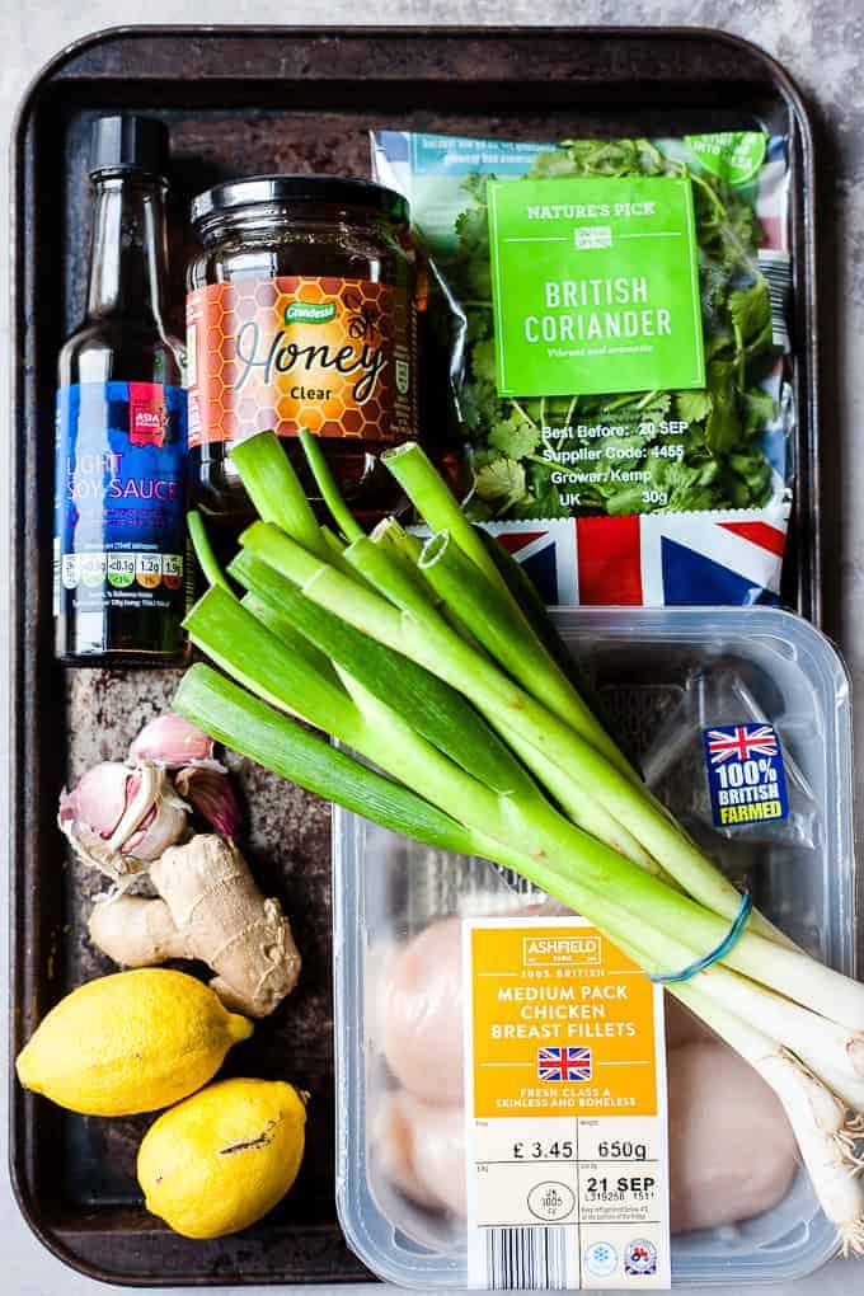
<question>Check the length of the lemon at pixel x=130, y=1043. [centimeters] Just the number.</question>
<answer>7.6</answer>
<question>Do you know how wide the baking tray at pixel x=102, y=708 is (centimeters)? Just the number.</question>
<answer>28.5</answer>
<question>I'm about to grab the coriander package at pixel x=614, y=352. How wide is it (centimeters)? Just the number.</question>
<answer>12.5</answer>
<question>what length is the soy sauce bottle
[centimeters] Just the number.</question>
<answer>18.2</answer>
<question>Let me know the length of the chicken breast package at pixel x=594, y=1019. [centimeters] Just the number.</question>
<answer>23.0</answer>
